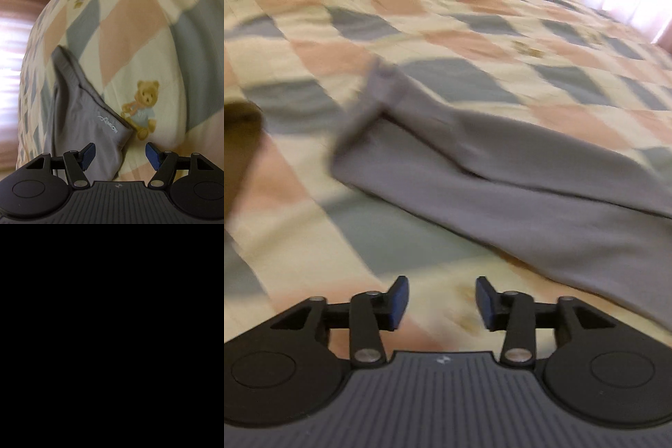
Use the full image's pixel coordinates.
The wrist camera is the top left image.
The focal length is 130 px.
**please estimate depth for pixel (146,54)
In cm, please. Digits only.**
16.6

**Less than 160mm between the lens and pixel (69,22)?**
no

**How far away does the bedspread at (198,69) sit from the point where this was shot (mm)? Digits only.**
109

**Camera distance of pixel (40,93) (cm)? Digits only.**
47.1

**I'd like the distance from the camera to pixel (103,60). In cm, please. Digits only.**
22.0

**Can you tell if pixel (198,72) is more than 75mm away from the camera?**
yes

